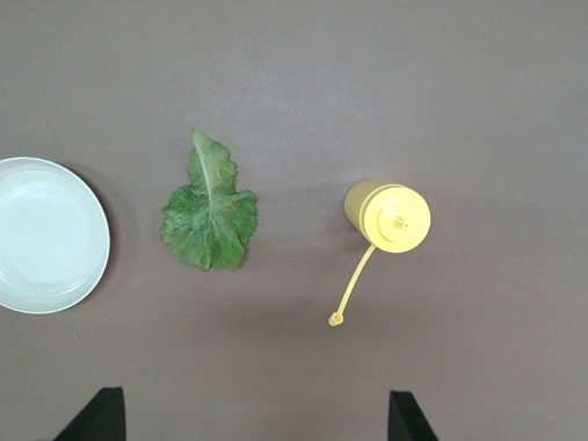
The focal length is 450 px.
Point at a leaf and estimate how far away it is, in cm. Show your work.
Location: (209, 228)
Edges: (192, 265), (231, 160)
Apparent size = √((231 - 192)² + (265 - 160)²) = 112 px
True size ≈ 14.1 cm
Distance = focal length · true size / apparent size = 450 · 14.1 / 112 = 56.7 cm
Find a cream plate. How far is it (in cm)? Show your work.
Location: (30, 231)
Edges: (31, 158), (31, 312)
Apparent size = 312 - 158 = 154 px
True size ≈ 19.7 cm
Distance = focal length · true size / apparent size = 450 · 19.7 / 154 = 57.6 cm
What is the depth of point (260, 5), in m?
0.537
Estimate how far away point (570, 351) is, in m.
0.600
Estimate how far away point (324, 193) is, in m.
0.572
